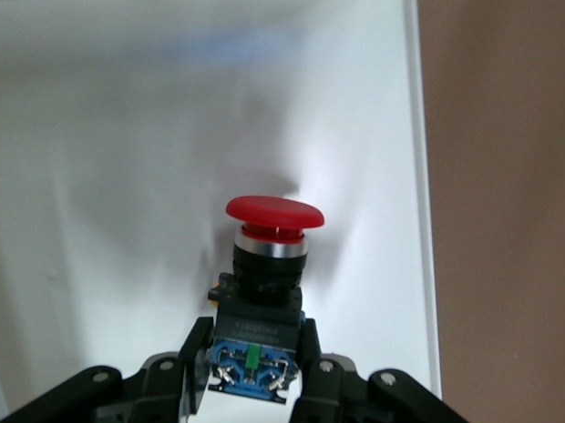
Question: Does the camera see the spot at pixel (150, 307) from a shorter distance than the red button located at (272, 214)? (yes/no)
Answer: No

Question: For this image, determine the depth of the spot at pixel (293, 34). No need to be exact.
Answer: 18 centimeters

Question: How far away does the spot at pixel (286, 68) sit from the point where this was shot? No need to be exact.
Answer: 18 centimeters

